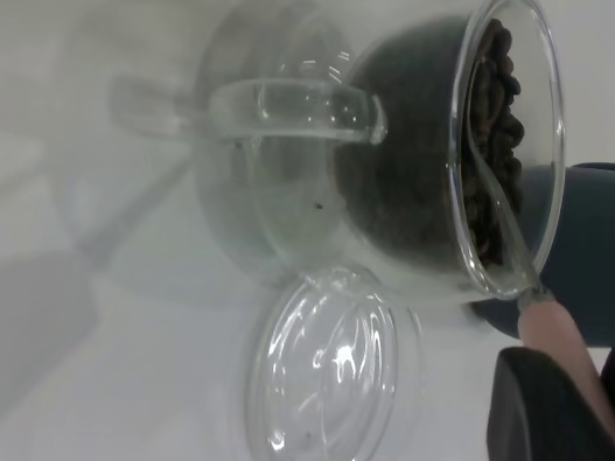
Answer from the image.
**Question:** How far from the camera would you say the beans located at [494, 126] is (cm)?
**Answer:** 21.8 centimetres, roughly.

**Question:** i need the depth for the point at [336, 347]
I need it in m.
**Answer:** Close to 0.281 metres.

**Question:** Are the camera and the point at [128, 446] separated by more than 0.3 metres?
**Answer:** no

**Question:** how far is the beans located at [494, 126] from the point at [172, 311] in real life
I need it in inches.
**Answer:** They're about 4.4 inches apart.

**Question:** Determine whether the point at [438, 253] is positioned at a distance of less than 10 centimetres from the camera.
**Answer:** no

